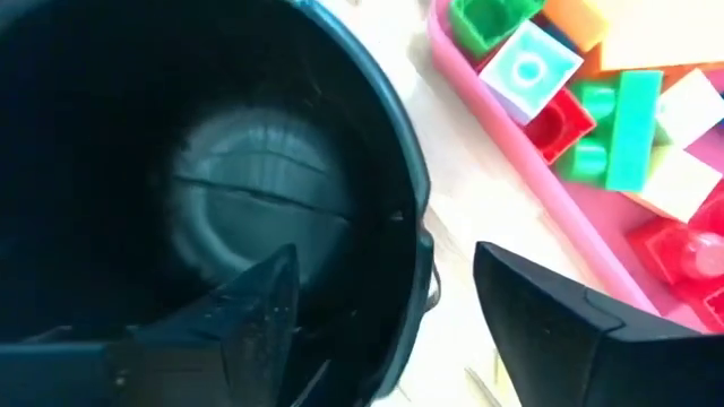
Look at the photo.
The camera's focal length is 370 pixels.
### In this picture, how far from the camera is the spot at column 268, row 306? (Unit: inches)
3.0 inches

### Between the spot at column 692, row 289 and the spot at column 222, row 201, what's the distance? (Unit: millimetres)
273 millimetres

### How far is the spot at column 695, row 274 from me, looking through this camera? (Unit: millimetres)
196 millimetres

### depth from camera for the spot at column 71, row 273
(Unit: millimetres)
174 millimetres

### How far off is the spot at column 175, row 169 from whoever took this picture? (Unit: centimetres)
21.3 centimetres

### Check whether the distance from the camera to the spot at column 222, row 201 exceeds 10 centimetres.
Yes

